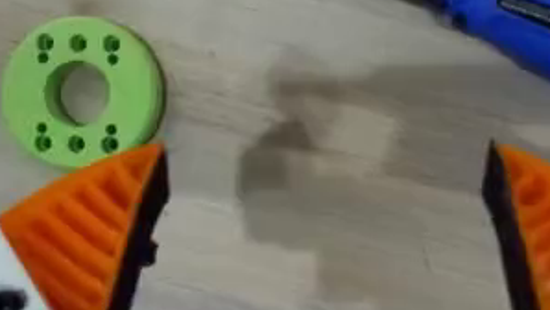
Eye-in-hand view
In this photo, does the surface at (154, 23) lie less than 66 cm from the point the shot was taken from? Yes
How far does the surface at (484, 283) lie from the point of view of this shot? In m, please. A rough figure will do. Approximately 0.38 m
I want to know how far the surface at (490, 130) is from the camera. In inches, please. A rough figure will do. Approximately 15 in
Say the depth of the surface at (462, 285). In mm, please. Approximately 384 mm
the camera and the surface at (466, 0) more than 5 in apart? Yes
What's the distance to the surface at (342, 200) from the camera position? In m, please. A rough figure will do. Approximately 0.39 m
